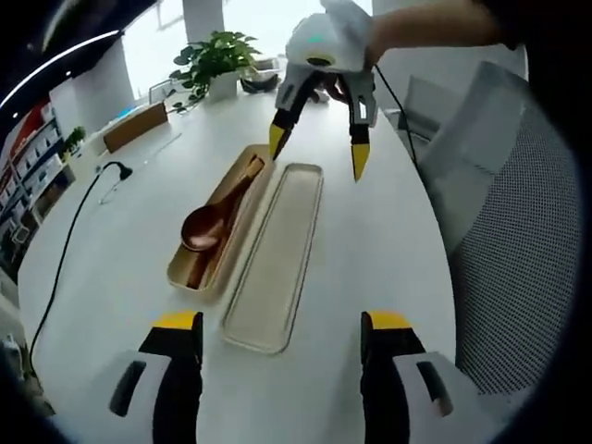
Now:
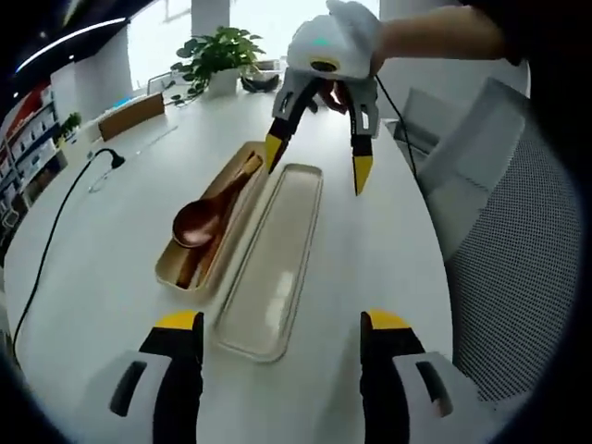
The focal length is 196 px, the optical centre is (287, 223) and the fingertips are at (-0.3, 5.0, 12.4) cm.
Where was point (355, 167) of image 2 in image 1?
[353, 155]
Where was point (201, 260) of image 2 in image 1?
[209, 262]
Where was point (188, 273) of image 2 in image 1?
[197, 275]
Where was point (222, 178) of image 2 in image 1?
[226, 184]
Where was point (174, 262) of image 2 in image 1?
[184, 265]
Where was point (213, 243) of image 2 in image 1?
[219, 247]
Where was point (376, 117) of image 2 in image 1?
[373, 106]
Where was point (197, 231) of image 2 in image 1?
[203, 236]
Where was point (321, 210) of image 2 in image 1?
[321, 209]
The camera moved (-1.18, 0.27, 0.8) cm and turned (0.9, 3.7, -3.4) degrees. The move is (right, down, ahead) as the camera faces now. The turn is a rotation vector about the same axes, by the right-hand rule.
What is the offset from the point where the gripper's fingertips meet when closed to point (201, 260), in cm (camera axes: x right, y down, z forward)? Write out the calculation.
Same point in image 1: (209, 262)
Lens distortion: too large to triangulate
Depth by eye ≈ 16.0 cm
Right of the camera ≈ -7.6 cm
Down from the camera ≈ 3.2 cm
From the fingertips = (right, down, depth) - fingertips = (-7.6, 3.2, 16.0) - (-0.3, 5.0, 12.4) = (-7.3, -1.8, 3.6) cm
Is that point where the fingertips would close? no
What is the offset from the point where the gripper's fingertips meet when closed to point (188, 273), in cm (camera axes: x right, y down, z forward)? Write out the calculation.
Same point in image 1: (197, 275)
Lens distortion: noticeable, but triangulation still works here
Without the rotation = (197, 275) rotated by (-0.9, -3.7, 3.4) degrees = (178, 274)
Disparity in x = 178 - 188 = -10 px
Pixels from centre = 178 - 287 = -109 px
Depth = (focal length · move right - pixels from centre · move ahead) / disparity = (196 · (-1.18) - (-109) · 0.8) / (-10) = (-231.28 - (-87.2)) / (-10) = -144.08 / (-10) = 14.4 cm
Right of the camera ≈ -8.2 cm
Down from the camera ≈ 4.1 cm
From the fingertips = (right, down, depth) - fingertips = (-8.2, 4.1, 14.4) - (-0.3, 5.0, 12.4) = (-7.9, -0.9, 2.0) cm
Is that point where the fingertips would close? no
